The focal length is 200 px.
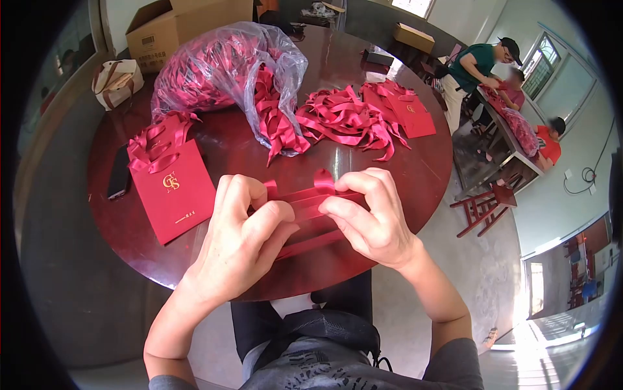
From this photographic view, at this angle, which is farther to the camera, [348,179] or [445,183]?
[445,183]

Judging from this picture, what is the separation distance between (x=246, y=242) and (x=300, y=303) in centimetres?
96.3

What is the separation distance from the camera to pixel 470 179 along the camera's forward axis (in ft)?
4.752

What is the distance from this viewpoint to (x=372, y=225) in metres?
0.176

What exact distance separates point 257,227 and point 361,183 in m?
0.095

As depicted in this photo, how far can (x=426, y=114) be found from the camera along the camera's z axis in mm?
528

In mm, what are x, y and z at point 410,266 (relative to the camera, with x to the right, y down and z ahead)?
(113, 85, 221)

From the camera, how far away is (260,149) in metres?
0.398

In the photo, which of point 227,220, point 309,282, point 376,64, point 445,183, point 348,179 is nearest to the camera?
point 227,220

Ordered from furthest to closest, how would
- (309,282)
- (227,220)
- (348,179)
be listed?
(309,282), (348,179), (227,220)

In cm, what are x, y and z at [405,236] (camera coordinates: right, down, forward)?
(9.6, 4.3, 20.9)

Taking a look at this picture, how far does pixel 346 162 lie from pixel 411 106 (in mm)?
313

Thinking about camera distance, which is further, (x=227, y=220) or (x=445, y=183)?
(x=445, y=183)

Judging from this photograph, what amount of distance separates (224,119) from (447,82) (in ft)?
5.256

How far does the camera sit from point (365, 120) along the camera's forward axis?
16.52 inches

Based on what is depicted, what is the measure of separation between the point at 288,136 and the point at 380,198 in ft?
0.847

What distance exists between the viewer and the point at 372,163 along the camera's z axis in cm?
42.2

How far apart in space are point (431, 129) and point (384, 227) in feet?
1.653

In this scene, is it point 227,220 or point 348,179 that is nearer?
point 227,220

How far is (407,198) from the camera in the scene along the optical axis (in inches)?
15.60

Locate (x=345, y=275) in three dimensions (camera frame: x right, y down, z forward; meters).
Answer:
(0.040, 0.124, 0.301)

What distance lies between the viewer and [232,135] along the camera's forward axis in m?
0.446

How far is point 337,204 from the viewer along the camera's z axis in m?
0.185
